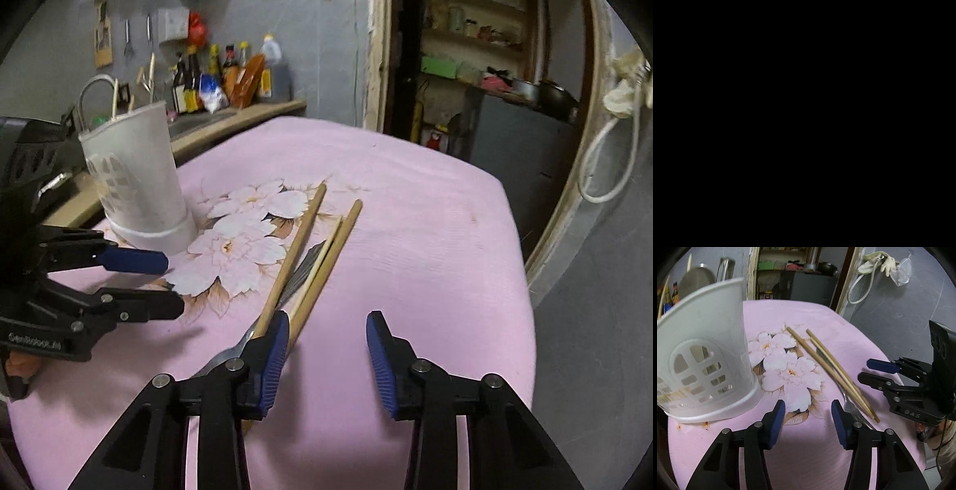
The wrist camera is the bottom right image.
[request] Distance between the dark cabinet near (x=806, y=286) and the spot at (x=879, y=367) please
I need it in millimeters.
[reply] 1110mm
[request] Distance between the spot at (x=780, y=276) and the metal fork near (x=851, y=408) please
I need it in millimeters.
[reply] 1584mm
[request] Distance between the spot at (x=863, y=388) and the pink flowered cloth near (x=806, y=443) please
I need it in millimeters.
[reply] 126mm
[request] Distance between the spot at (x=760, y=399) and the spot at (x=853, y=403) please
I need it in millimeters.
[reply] 127mm
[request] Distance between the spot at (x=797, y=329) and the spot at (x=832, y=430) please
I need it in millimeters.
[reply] 218mm
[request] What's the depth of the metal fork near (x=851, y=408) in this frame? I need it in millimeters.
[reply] 148mm
